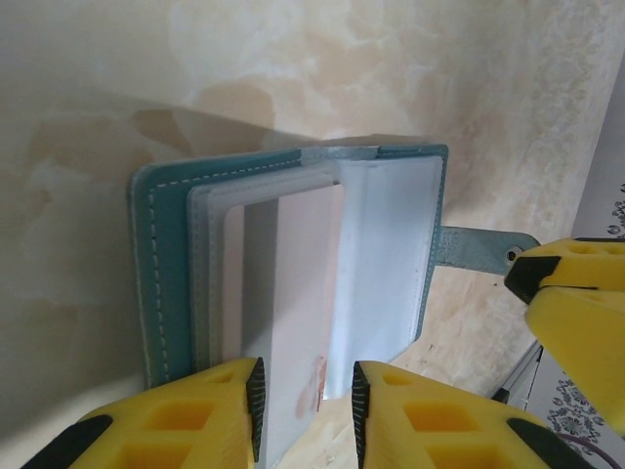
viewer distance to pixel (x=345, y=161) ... 0.127m
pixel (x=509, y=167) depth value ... 0.271m
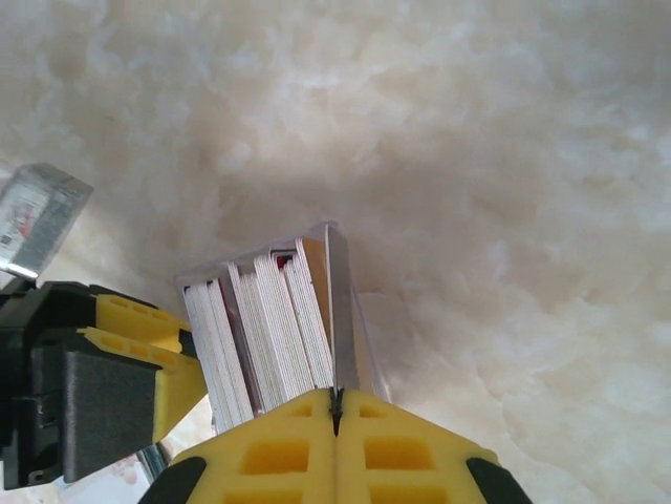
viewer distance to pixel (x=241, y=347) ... 0.191m
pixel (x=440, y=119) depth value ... 0.206m
